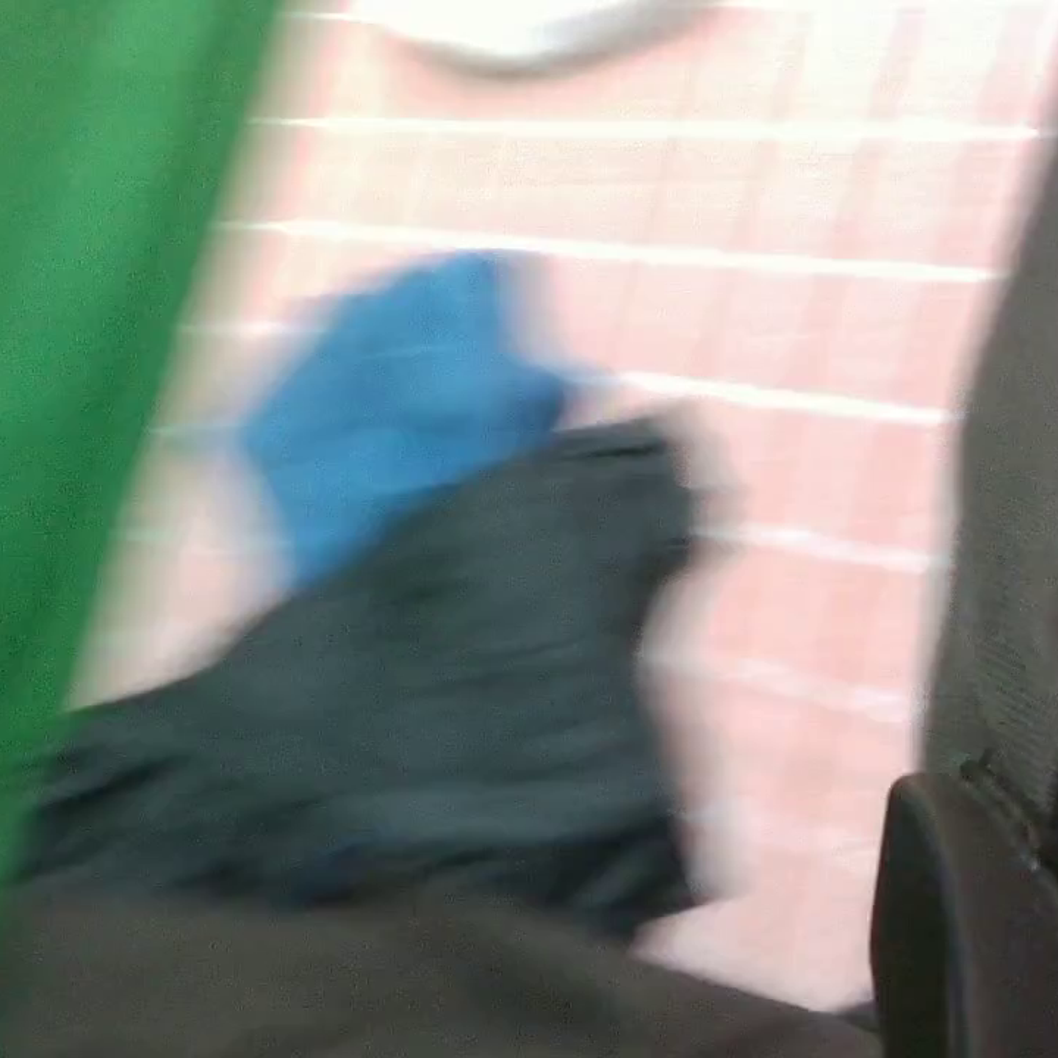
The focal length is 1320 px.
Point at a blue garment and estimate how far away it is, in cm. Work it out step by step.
Pixel: (401, 398)
Edges: (250, 482), (535, 311)
Size in the image = √((535 - 250)² + (482 - 311)²) = 332 px
Real size ≈ 13.3 cm
Distance = focal length · real size / size in the image = 1320 · 13.3 / 332 = 52.9 cm
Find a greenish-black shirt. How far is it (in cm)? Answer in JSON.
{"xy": [443, 735], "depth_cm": 46.5}
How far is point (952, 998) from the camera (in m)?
0.091
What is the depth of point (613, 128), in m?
0.502
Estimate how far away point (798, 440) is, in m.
0.452
